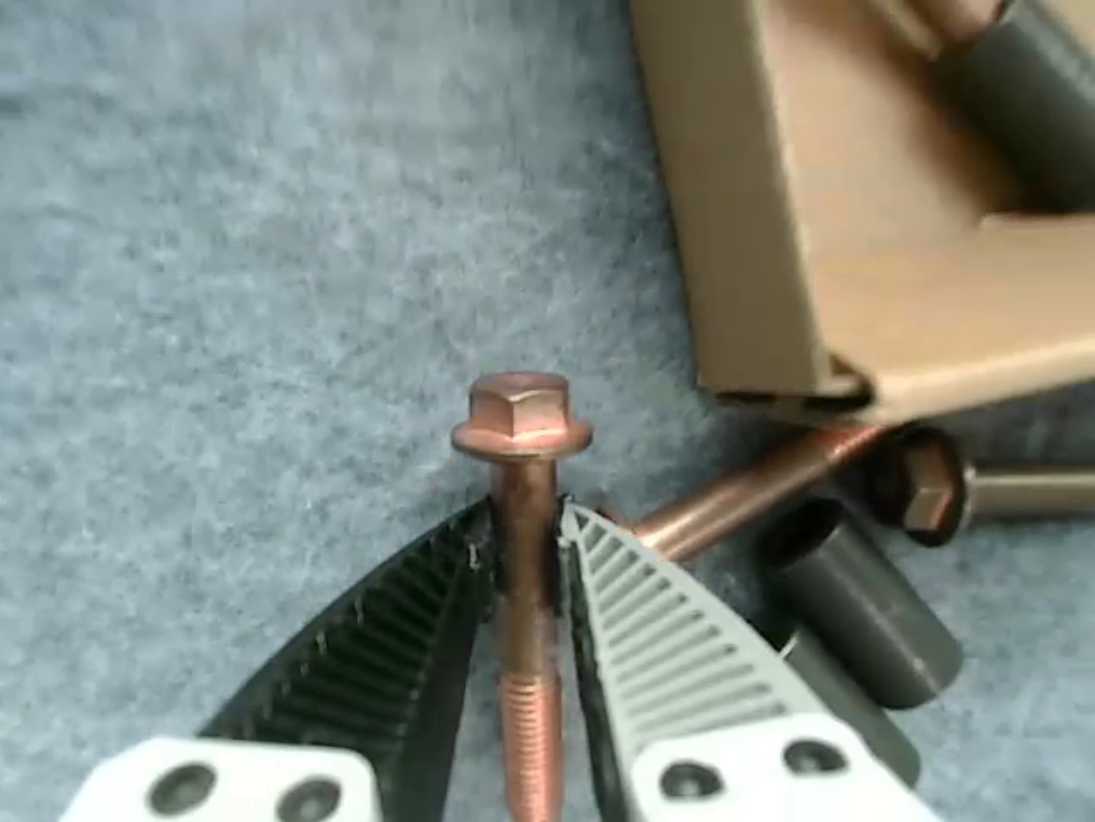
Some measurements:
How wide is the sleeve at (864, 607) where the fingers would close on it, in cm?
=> 1.7
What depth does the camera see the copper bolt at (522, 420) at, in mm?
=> 111
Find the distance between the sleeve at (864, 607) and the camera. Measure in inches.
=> 5.1
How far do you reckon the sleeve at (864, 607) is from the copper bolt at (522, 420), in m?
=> 0.067
